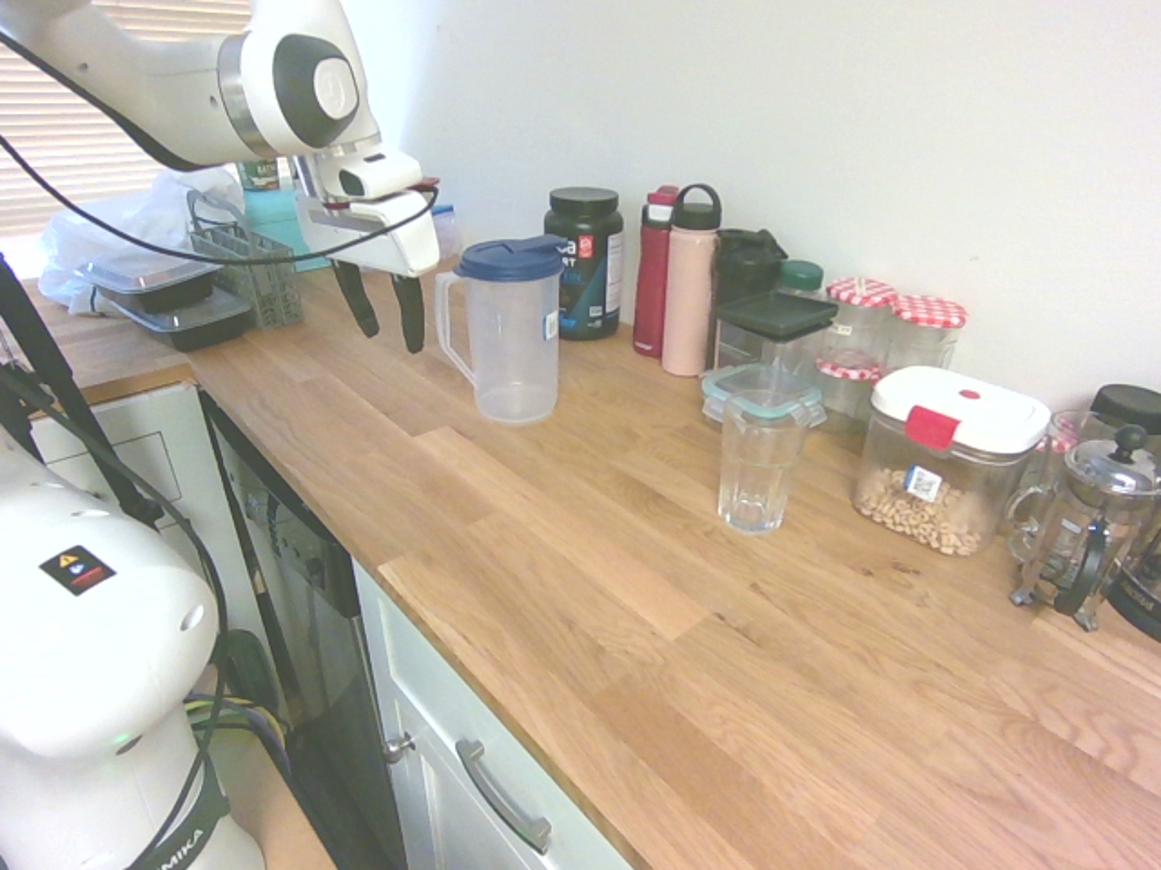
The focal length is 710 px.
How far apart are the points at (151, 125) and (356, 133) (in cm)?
16.6
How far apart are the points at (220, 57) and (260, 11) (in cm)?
6.1
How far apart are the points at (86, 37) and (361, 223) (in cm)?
25.7
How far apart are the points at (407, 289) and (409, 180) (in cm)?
11.1
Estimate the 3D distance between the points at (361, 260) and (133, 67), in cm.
24.5
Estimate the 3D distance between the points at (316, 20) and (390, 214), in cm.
16.2
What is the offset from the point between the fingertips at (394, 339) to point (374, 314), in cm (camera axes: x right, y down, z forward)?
-2.8, -3.2, 1.7
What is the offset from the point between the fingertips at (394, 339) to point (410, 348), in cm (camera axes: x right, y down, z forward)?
2.7, 1.5, -3.6
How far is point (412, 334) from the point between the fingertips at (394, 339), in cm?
5.5
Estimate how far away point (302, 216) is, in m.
0.770
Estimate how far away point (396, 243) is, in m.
0.672
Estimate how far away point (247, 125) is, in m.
0.559
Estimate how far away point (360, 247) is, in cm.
72.2
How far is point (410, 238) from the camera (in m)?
0.668
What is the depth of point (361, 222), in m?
0.702
